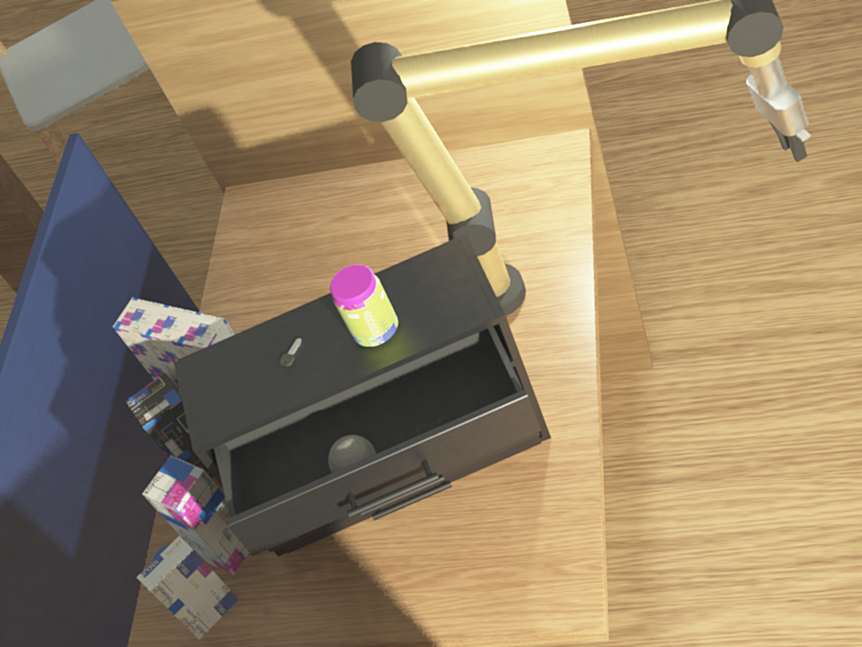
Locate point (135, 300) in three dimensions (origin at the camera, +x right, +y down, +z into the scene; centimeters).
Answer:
(-46.5, -3.6, 196.2)

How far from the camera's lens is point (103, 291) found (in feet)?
8.13

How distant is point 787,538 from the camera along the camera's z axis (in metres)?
2.60

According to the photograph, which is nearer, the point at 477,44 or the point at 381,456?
the point at 381,456

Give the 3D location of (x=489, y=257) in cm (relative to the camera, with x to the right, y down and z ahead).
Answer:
(9.6, -10.8, 204.1)

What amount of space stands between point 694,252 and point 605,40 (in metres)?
1.47

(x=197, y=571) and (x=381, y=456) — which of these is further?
(x=197, y=571)

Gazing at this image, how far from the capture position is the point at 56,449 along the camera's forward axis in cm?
224.5

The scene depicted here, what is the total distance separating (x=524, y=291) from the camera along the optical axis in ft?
7.00

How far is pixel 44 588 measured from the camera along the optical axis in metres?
2.15

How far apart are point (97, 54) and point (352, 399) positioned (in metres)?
2.12

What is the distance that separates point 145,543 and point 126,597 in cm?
13.1

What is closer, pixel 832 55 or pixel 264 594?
pixel 264 594

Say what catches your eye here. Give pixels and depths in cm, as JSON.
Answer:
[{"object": "box", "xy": [196, 513], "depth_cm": 184.3}, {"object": "key", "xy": [289, 355], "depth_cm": 177.1}]

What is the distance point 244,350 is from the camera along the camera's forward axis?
1805 millimetres

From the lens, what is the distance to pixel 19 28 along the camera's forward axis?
15.167 ft

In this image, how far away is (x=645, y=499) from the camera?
2745mm

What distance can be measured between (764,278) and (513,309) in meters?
1.12
